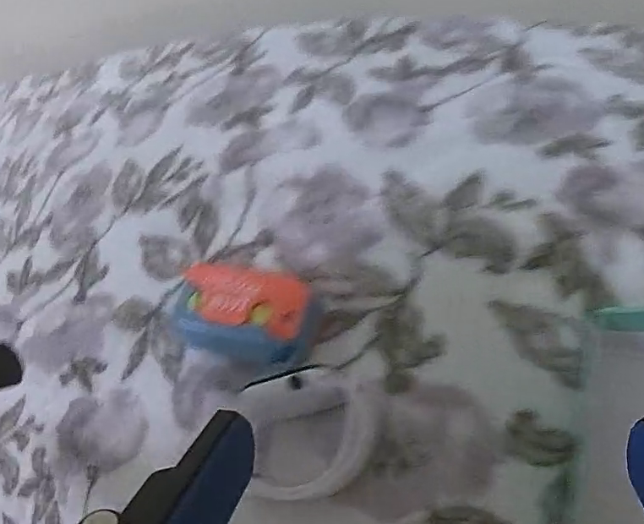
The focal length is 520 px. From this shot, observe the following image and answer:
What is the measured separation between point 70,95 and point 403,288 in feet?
1.466

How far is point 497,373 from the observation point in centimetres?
19.4

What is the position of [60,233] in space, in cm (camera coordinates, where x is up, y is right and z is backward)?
(2.1, -19.6, -35.1)

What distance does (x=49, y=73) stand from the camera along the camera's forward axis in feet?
1.873

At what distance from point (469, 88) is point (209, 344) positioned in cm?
20.6

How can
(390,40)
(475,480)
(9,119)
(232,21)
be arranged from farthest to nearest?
(9,119) → (232,21) → (390,40) → (475,480)

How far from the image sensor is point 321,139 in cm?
30.5

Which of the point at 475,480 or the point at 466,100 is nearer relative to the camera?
the point at 475,480

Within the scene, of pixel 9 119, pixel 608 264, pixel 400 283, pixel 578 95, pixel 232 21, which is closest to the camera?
pixel 608 264

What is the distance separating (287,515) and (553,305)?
140 mm

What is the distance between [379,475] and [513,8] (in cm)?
33.6

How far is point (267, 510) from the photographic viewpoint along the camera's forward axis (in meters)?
0.194

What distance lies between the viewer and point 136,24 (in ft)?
1.628

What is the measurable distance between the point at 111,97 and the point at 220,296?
1.014 feet

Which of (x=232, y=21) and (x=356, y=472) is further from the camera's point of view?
(x=232, y=21)

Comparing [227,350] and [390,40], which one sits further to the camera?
[390,40]

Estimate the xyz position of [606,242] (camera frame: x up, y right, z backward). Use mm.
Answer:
(9, 125, -205)

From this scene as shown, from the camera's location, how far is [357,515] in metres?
0.182

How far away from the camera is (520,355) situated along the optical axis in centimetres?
19.4

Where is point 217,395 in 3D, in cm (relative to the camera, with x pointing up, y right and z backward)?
(-6.0, -5.0, -23.2)

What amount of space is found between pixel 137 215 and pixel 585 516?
30.1 centimetres

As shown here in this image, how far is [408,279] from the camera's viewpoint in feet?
0.759

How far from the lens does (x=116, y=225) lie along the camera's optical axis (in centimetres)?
32.9
